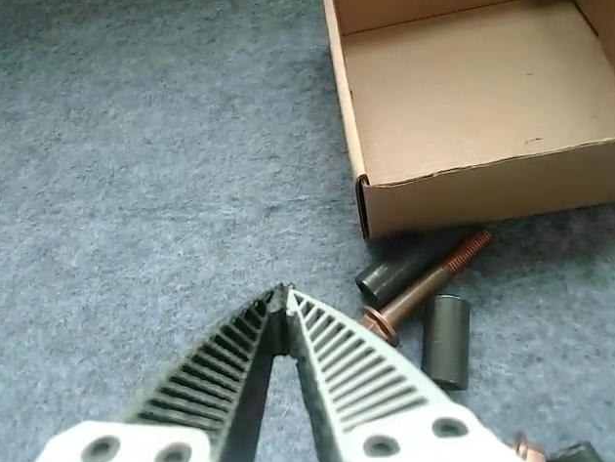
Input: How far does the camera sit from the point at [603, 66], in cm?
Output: 23.4cm.
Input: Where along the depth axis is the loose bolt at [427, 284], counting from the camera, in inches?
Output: 7.4in.
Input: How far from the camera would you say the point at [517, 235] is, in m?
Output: 0.200m.
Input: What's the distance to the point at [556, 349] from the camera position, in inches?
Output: 6.9in.
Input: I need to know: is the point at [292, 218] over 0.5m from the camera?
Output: No.
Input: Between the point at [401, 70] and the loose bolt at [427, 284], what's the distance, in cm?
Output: 13.6cm.
